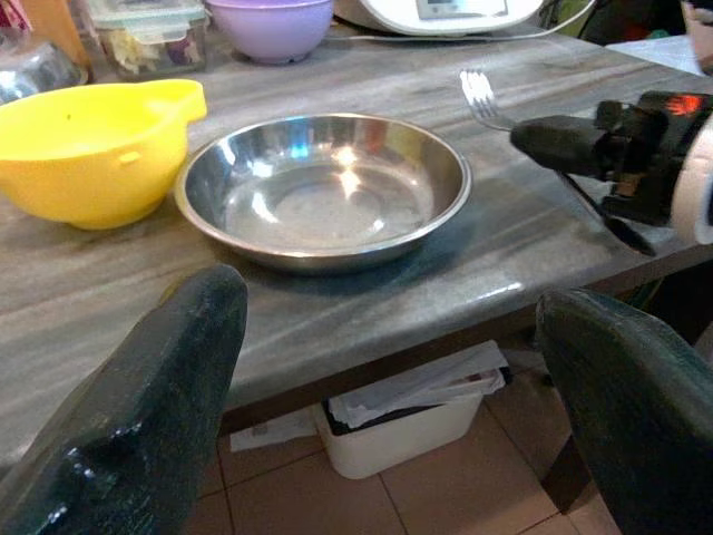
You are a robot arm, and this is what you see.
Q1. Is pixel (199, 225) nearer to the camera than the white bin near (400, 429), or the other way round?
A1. Pixel (199, 225).

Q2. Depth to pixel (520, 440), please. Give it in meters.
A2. 0.900m.

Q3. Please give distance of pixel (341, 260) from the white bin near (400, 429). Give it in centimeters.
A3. 60.1cm.

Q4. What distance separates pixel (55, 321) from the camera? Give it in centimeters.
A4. 20.7cm.

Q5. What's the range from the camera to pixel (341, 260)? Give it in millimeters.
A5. 203mm.

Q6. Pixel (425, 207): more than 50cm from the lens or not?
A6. No.

